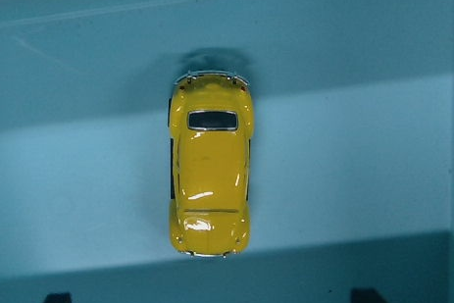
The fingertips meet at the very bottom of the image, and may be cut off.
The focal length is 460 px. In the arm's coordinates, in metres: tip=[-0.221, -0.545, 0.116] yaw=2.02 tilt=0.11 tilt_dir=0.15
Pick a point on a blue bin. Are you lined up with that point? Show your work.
Blue bin: at (14, 133)
Where the gripper would land: (203, 213)
Error right in the image ≈ -0.112 m
Error up in the image ≈ 0.037 m
Image right, in the arm's axes = (cos(yaw), sin(yaw)) = (cos(2.02), sin(2.02)) = (-0.434, 0.901)
Image up, in the arm's axes = (-sin(yaw), cos(yaw)) = (-0.901, -0.434)
Move = error right × image right + error up × image up = -0.112 × (-0.434, 0.901) + 0.037 × (-0.901, -0.434) = (0.015, -0.117) m
Target = tip + move = (-0.221, -0.545) + (0.015, -0.117) = (-0.206, -0.662) m
Length of the move = √(0.015² + (-0.117)²) = 0.118 m
Lined up (within 0.02 m)? 0.118 ≥ 0.02, so no
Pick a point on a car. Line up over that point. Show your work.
Car: at (210, 106)
Where the gripper would land: (203, 213)
Error right in the image ≈ 0.004 m
Error up in the image ≈ 0.057 m
Image right, in the arm's axes = (cos(yaw), sin(yaw)) = (cos(2.02), sin(2.02)) = (-0.434, 0.901)
Image up, in the arm's axes = (-sin(yaw), cos(yaw)) = (-0.901, -0.434)
Move = error right × image right + error up × image up = 0.004 × (-0.434, 0.901) + 0.057 × (-0.901, -0.434) = (-0.053, -0.021) m
Target = tip + move = (-0.221, -0.545) + (-0.053, -0.021) = (-0.274, -0.566) m
Length of the move = √((-0.053)² + (-0.021)²) = 0.057 m
Already lined up (within 0.02 m)? 0.057 ≥ 0.02, so no
